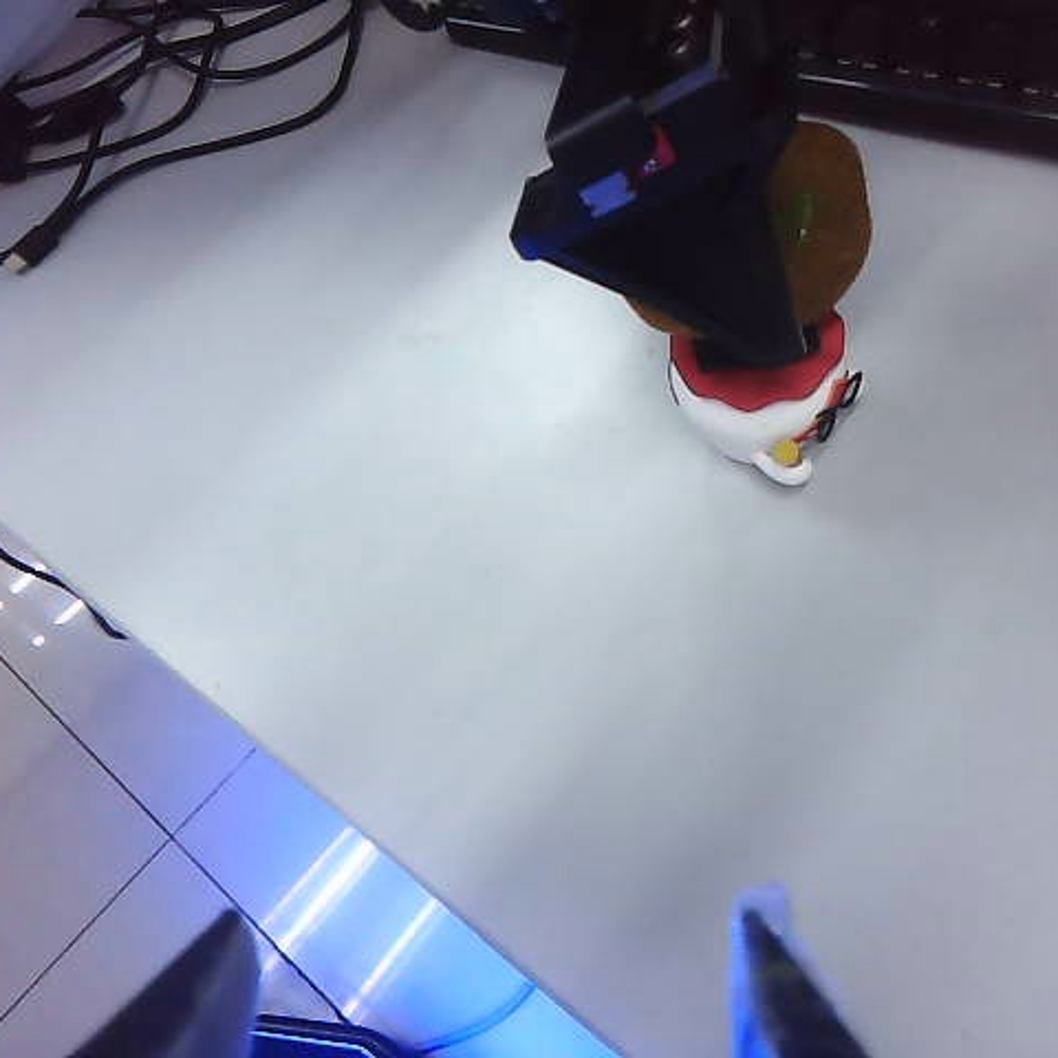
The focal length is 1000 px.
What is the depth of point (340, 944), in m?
1.111
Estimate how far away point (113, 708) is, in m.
1.325
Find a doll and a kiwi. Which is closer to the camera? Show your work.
Doll: pixel (761, 417), depth ≈ 29.2 cm
Kiwi: pixel (843, 203), depth ≈ 25.1 cm
Comparison: 25.1 < 29.2
Answer: kiwi
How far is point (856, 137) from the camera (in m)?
0.404
